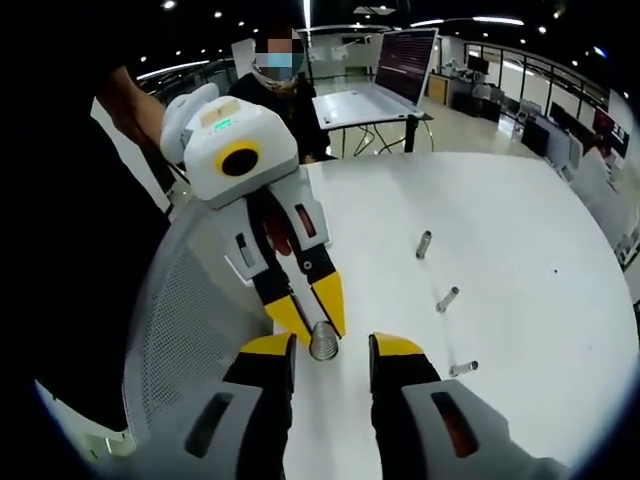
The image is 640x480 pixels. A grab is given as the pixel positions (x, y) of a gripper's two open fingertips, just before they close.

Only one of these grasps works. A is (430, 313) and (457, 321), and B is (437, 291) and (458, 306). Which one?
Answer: B

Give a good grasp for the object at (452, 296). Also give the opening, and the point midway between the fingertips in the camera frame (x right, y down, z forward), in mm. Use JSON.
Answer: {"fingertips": [[433, 286], [460, 316]], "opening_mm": 59, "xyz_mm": [164, 79, 253]}

